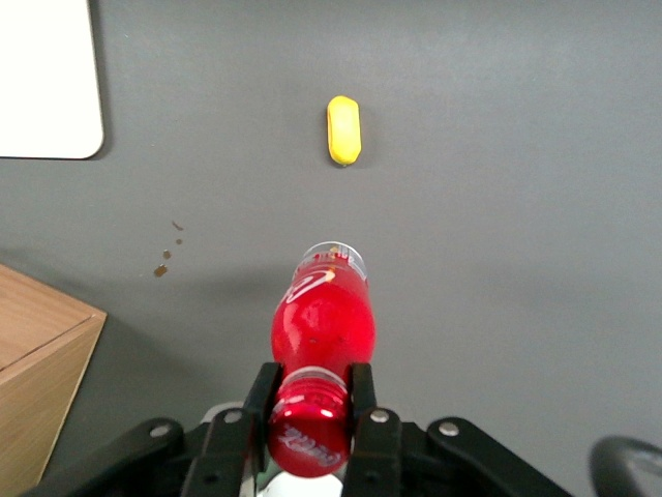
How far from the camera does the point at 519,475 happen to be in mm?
84

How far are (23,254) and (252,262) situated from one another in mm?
341

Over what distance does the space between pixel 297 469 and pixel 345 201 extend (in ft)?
1.506

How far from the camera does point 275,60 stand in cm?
51.6

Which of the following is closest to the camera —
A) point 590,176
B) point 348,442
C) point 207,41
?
point 348,442

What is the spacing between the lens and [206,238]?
57.2 cm

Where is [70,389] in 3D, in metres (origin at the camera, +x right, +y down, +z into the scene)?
(-0.400, 0.213, 0.596)

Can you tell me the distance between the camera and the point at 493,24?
503mm

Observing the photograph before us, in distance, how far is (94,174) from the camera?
0.553m

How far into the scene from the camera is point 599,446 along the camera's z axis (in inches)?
25.43

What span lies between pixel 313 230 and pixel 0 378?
390mm

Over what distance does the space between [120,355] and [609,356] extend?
758 millimetres

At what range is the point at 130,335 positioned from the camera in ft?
1.999

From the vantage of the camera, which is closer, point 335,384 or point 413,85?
point 335,384

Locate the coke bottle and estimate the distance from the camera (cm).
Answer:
(323, 321), 16.1 cm

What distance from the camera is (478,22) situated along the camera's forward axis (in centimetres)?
50.2

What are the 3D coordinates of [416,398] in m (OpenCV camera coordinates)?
(0.127, 0.236, 0.628)
